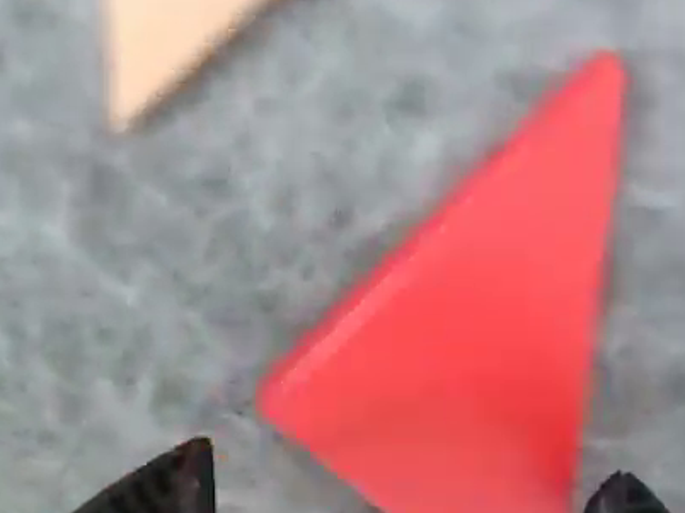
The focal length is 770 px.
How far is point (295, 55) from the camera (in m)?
0.103
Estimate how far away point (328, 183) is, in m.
0.111
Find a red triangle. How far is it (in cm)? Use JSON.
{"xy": [438, 389], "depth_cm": 11.5}
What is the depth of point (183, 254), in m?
0.117
